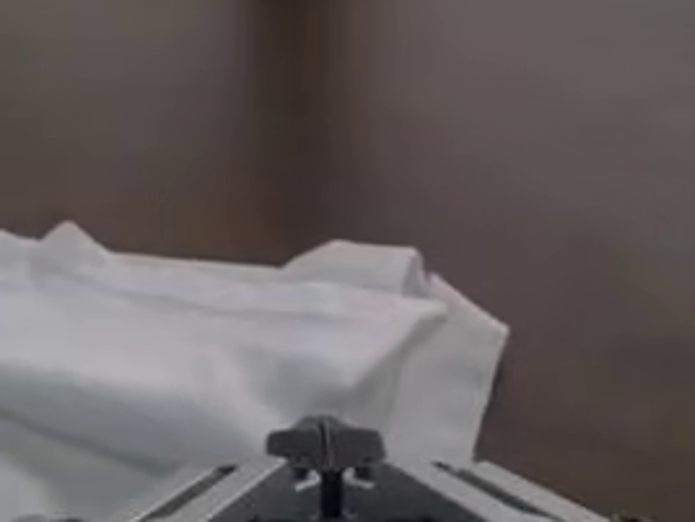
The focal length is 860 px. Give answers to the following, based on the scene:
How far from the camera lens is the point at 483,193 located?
1.347 feet

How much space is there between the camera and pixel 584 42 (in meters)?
0.536

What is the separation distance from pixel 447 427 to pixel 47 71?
344 mm

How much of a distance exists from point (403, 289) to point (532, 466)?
7.9 cm

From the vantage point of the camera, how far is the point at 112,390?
10.30 inches

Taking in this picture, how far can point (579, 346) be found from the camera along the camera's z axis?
1.095ft

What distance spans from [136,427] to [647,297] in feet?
0.697

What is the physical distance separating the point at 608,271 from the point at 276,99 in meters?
0.208

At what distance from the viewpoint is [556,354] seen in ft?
1.082

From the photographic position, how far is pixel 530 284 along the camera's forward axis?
0.361 m

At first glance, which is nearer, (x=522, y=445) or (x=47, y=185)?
(x=522, y=445)

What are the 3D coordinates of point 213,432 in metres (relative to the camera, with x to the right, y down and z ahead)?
(-0.042, 0.053, 0.266)

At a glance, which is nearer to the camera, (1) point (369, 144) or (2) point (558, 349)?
(2) point (558, 349)

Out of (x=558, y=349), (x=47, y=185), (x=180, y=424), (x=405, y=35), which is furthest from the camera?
(x=405, y=35)

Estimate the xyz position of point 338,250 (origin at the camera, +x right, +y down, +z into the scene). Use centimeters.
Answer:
(-0.4, -0.4, 34.5)

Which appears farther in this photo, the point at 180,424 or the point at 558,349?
the point at 558,349

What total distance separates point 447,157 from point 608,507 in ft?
0.675

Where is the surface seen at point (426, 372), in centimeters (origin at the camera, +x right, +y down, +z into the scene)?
(2.7, 3.9, 30.4)

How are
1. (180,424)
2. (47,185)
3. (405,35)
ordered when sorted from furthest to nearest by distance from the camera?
(405,35), (47,185), (180,424)

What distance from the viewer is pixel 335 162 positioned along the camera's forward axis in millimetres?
429

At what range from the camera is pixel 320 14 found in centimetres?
56.5

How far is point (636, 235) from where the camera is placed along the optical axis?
0.388 meters

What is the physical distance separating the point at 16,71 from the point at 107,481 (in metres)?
0.327
